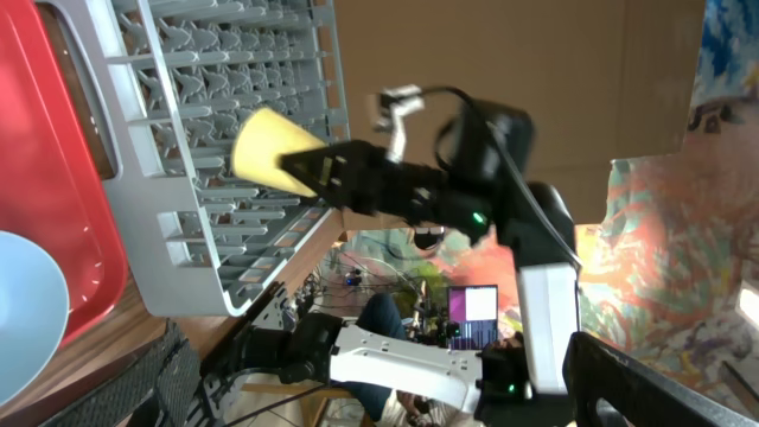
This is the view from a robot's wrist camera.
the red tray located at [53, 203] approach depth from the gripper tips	22.0 centimeters
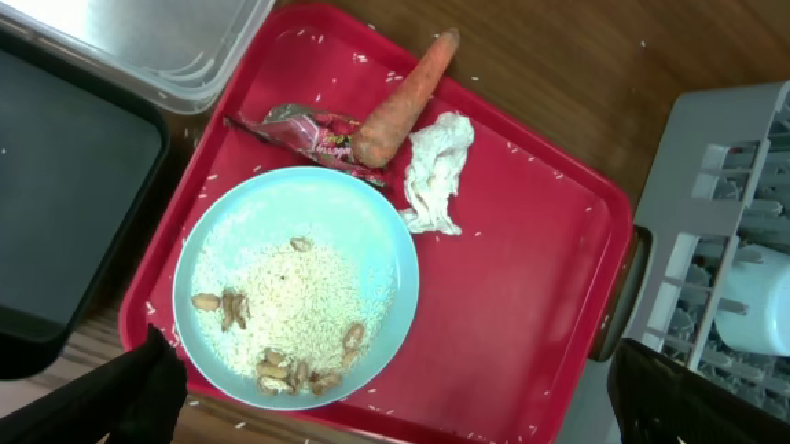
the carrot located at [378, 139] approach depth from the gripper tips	25.2 centimeters
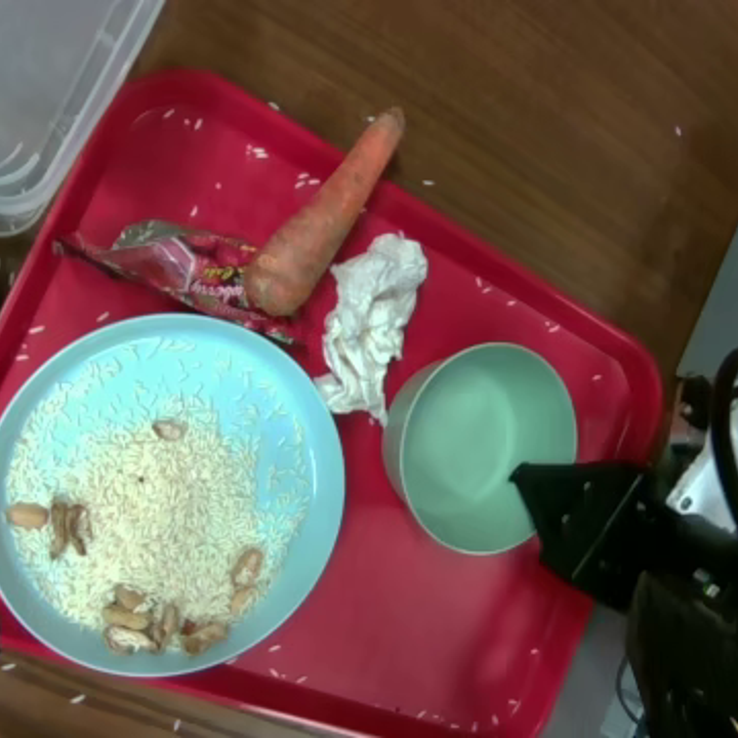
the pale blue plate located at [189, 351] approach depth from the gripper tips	24.3 centimeters
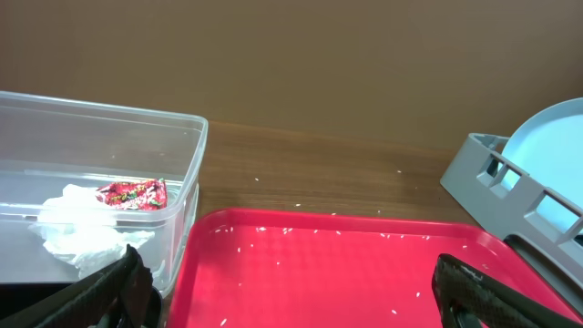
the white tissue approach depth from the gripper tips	10.7 centimeters
